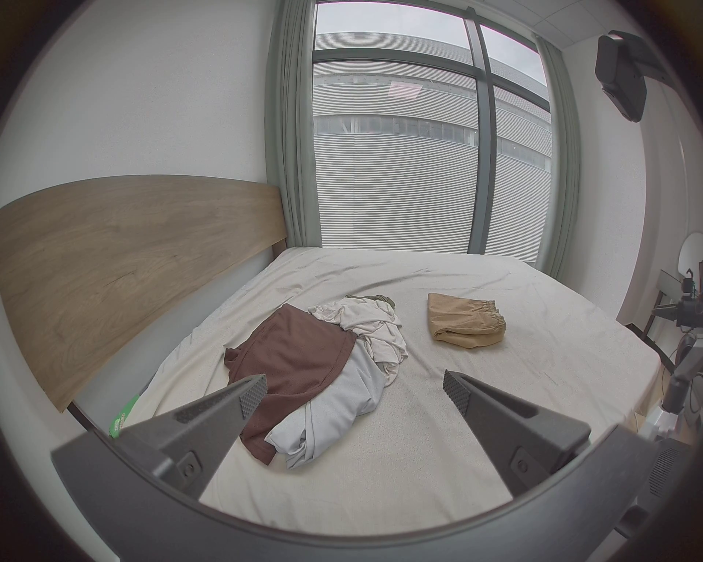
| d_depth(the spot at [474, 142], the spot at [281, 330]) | 28.9 in |
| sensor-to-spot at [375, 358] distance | 16.3 in |
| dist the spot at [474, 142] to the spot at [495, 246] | 35.7 in |
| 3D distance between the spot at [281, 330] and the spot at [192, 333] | 12.6 in |
